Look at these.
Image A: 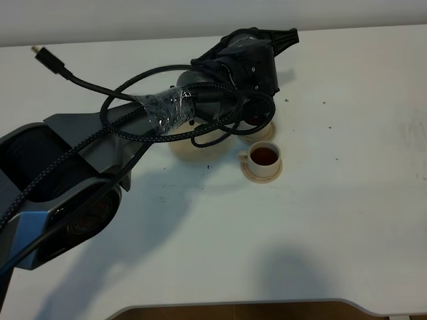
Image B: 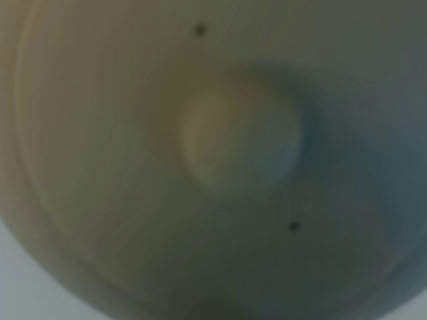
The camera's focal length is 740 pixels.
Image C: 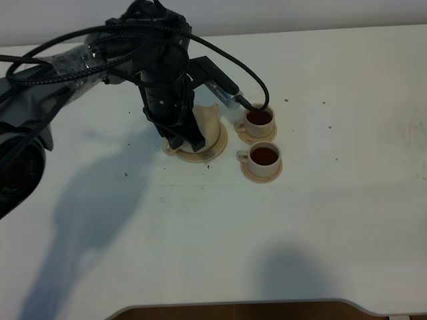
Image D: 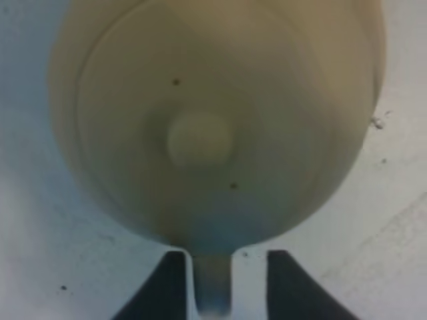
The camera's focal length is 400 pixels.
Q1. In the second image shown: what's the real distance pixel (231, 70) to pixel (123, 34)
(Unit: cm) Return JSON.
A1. {"answer_cm": 1.5}

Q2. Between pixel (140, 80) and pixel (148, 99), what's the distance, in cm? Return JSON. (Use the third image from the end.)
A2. {"answer_cm": 0.3}

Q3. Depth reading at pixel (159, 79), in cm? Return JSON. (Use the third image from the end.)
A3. {"answer_cm": 9.8}

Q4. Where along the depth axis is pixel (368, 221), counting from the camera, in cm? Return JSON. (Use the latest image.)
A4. {"answer_cm": 18.1}

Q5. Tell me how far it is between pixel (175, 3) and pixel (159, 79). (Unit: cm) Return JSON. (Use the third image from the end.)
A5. {"answer_cm": 1.0}

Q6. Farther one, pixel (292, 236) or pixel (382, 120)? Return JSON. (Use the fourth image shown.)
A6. {"answer": "pixel (292, 236)"}

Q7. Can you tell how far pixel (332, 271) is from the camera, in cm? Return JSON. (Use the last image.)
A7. {"answer_cm": 19.0}

